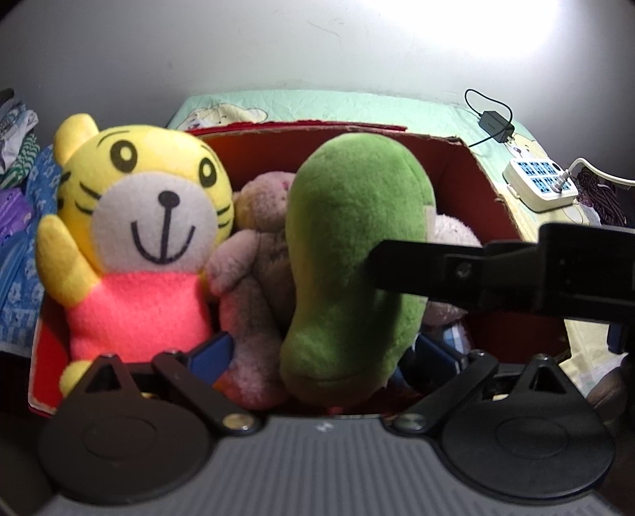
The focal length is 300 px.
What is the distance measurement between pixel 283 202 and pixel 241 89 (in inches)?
17.19

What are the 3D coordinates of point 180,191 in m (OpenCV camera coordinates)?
(-0.078, -0.039, 0.140)

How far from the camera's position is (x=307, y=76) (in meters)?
0.47

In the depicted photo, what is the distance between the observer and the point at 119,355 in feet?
0.38

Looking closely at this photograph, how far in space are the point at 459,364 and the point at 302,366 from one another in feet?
0.20

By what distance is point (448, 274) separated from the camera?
0.08 meters

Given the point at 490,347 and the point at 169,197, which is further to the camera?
the point at 490,347

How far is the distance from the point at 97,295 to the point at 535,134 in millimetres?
912

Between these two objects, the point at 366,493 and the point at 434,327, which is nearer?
the point at 366,493

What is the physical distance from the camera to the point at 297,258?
13.1cm

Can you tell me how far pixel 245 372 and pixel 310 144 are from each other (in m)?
0.16

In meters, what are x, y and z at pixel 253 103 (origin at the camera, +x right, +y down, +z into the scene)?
(-0.127, -0.278, 0.447)

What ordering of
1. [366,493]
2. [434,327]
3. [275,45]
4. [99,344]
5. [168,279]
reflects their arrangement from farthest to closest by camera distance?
[275,45]
[434,327]
[168,279]
[99,344]
[366,493]

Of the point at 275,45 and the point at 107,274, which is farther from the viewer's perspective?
the point at 275,45

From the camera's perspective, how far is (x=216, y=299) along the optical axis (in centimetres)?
16.2

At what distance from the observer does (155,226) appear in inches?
5.07

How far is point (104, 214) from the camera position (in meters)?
0.11

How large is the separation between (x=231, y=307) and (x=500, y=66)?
680 millimetres

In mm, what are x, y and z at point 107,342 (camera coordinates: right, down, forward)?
(-108, 39, 112)

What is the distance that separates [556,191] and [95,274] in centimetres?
56.8

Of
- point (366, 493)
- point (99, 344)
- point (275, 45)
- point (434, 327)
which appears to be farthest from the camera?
point (275, 45)

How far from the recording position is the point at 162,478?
0.04 meters

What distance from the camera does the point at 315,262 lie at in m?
0.12
